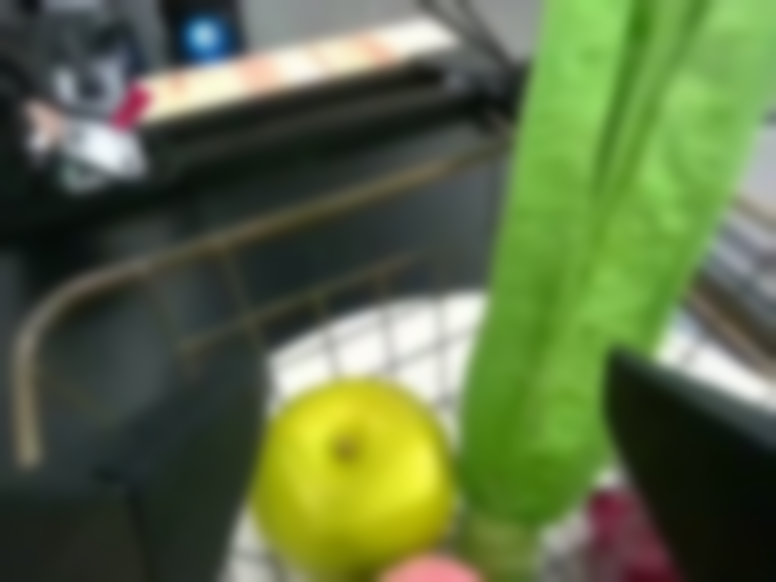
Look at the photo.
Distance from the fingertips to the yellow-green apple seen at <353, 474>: 8 centimetres.
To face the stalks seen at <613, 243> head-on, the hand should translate 5 centimetres right and 1 centimetre up.
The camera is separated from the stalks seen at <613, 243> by 16 centimetres.
